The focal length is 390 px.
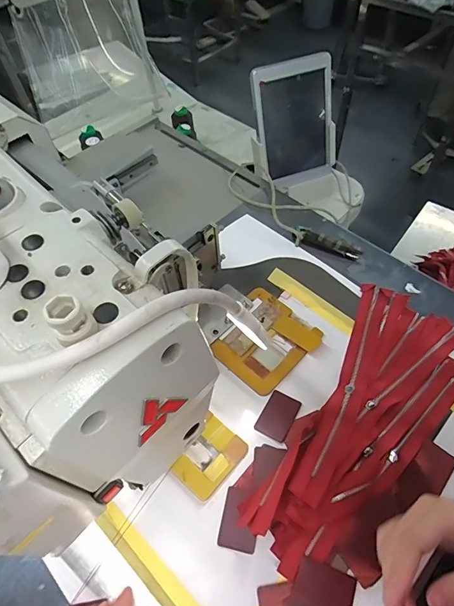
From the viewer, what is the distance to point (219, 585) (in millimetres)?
343

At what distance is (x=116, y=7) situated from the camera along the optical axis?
2.769 feet

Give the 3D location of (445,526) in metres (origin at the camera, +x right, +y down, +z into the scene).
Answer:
(0.158, 0.162, 0.273)

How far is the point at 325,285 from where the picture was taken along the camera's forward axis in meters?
0.523

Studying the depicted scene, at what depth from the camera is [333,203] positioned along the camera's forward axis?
804mm

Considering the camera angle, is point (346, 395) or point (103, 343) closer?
point (103, 343)

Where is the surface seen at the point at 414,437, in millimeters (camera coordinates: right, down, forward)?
(197, 142, 400)

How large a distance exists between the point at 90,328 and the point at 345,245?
45.5 centimetres

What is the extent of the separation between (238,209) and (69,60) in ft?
1.818

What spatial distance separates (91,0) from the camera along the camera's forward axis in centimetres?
81.8

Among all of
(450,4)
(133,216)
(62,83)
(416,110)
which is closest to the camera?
(133,216)

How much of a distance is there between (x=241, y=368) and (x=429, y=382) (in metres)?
0.214

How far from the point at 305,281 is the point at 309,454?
0.237 m

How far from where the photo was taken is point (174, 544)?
0.361 metres

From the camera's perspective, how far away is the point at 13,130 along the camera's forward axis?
634mm

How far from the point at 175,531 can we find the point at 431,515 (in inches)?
8.99

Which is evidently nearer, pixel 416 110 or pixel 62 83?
pixel 62 83

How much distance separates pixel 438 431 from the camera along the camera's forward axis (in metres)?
0.409

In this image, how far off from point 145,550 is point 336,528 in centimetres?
18.0

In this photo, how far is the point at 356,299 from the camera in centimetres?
51.1

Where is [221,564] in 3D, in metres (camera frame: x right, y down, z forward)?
(-0.005, 0.242, 0.351)

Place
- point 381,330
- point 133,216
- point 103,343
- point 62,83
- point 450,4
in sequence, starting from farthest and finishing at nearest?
point 450,4 → point 62,83 → point 381,330 → point 133,216 → point 103,343

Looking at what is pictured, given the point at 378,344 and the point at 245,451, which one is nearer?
the point at 245,451
